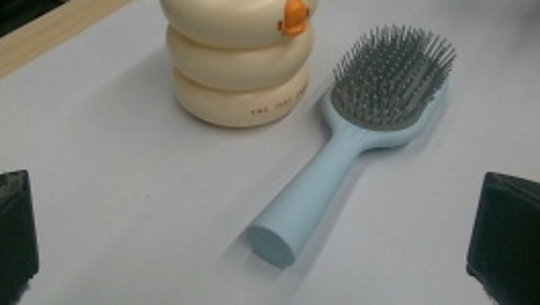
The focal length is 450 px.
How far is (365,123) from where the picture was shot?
11.89 inches

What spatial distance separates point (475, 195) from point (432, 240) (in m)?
0.05

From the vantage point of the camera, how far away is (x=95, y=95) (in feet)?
1.14

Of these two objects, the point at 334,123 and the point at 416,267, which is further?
the point at 334,123

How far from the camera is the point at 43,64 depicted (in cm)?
37.3

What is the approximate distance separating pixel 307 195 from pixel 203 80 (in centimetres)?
10.3

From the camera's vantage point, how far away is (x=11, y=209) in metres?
0.07

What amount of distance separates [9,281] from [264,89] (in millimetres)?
243

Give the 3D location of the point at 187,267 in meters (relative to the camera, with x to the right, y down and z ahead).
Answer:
(-0.047, 0.064, 0.245)

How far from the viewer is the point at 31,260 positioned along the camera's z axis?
7.8 centimetres

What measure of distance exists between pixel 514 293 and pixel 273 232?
154mm

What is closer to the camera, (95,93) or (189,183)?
(189,183)

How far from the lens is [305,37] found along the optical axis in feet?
0.98

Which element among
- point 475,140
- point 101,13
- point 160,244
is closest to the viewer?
point 160,244

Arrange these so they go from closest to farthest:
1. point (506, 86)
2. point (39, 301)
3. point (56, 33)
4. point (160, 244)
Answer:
point (39, 301), point (160, 244), point (506, 86), point (56, 33)

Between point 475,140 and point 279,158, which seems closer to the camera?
point 279,158

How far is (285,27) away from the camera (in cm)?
26.7

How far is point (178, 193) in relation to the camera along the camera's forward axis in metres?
0.28

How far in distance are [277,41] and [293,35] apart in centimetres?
1.1

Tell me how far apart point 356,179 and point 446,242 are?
6.4 centimetres

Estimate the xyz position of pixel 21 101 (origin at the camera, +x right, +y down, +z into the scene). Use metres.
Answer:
(-0.201, -0.042, 0.338)

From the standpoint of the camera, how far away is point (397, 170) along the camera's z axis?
0.30 meters

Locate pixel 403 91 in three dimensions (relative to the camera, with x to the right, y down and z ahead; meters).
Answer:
(0.090, -0.042, 0.317)
